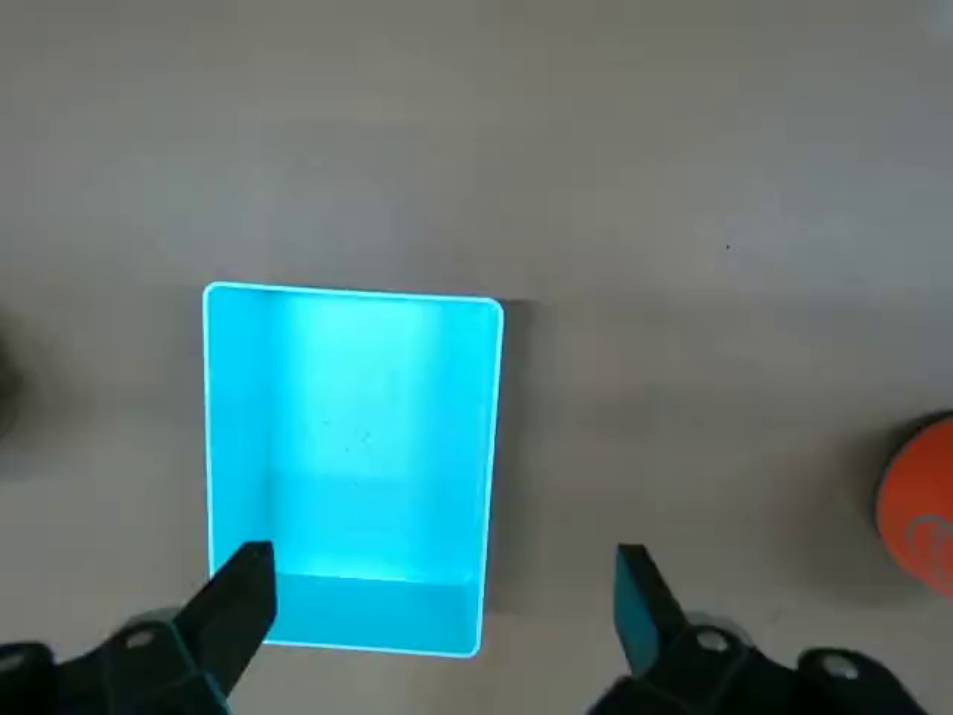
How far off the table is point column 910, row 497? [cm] 4.7 centimeters.
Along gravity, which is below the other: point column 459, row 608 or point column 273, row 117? Point column 273, row 117.
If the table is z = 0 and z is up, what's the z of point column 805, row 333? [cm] 0.0 centimeters.
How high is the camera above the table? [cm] 55.8 centimeters.
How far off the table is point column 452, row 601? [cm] 2.4 centimeters.
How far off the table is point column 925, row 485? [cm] 5.8 centimeters.
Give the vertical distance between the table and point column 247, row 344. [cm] 4.1 centimeters.
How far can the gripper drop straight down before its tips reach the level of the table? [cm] 41.4 centimeters.
